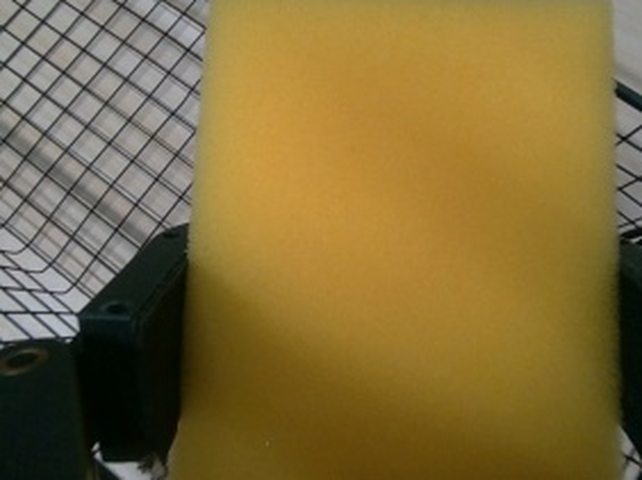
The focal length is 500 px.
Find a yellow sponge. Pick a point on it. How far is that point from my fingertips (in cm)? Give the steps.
Where the fingertips would meet: at (375, 242), depth: about 11.2 cm
Yellow sponge: at (401, 290), depth: about 6.9 cm
Forward = object depth - fingertip depth = 6.9 - 11.2 = -4.3 cm
Right of the fingertips: about 0.0 cm
Down from the fingertips: about 0.4 cm
Total distance = sqrt(forward^2 + right^2 + down^2) = sqrt((-4.3)^2 + 0.0^2 + 0.4^2) = 4.3 cm
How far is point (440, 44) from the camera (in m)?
0.070
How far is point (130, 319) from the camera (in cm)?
6.1
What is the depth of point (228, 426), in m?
0.070
